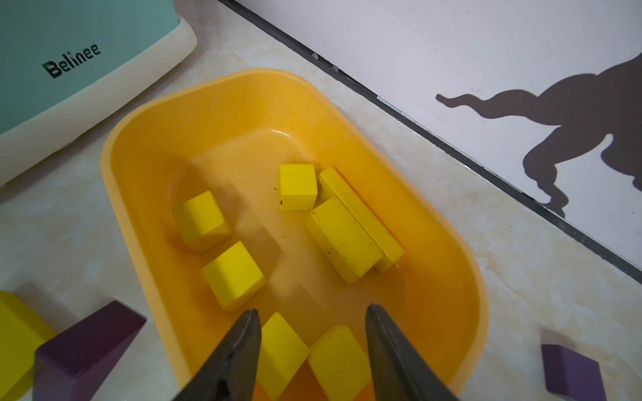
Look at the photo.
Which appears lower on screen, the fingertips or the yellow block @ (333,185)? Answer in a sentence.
In the image, the fingertips appear lower than the yellow block @ (333,185).
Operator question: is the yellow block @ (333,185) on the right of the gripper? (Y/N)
Y.
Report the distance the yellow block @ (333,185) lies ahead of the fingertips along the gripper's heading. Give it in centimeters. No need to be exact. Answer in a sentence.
In the gripper's forward direction, the gap from the tips to the yellow block @ (333,185) measures 11 cm.
